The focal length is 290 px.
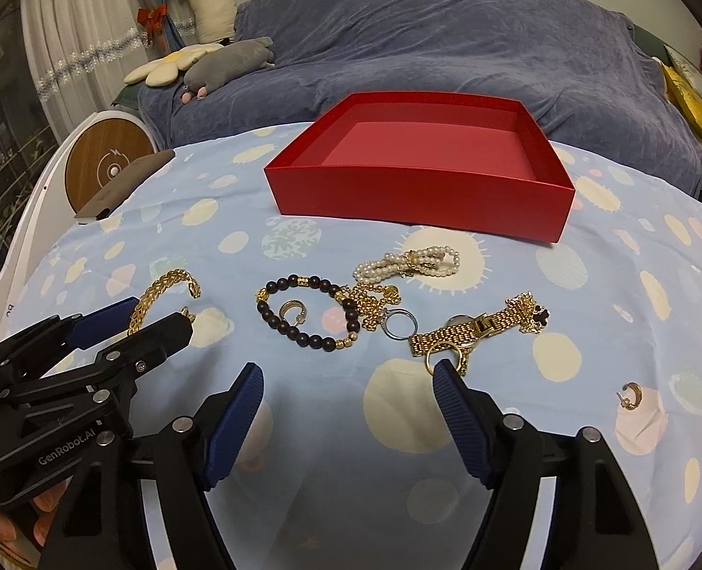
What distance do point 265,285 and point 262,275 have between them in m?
0.01

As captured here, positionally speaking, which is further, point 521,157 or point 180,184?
point 180,184

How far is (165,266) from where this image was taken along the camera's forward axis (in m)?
0.24

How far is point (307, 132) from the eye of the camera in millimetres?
277

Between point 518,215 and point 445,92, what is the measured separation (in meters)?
0.25

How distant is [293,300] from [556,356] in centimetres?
17.0

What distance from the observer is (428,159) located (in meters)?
0.29

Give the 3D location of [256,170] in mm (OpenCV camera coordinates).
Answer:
(-117, -143, 334)

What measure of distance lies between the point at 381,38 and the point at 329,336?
3.981ft

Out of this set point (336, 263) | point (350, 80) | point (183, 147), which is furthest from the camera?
point (350, 80)

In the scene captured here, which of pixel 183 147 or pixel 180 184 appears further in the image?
pixel 183 147

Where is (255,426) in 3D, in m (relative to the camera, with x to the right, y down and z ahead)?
(-0.051, 0.076, 0.140)

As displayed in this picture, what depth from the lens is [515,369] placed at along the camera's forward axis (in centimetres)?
14.1

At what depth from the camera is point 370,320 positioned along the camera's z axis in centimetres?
17.5

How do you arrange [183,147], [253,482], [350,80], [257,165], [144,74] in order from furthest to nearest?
1. [144,74]
2. [350,80]
3. [183,147]
4. [257,165]
5. [253,482]

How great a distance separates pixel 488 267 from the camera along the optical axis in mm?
189

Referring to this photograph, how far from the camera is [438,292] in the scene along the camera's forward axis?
0.595 ft

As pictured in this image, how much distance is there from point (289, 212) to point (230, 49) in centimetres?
123.4

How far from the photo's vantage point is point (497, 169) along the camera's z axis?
0.869ft

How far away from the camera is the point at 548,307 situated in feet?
0.53

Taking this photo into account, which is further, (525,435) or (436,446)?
(436,446)

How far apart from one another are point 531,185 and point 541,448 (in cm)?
16.5

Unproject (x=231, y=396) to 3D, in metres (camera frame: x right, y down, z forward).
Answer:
(-0.039, 0.037, 0.086)
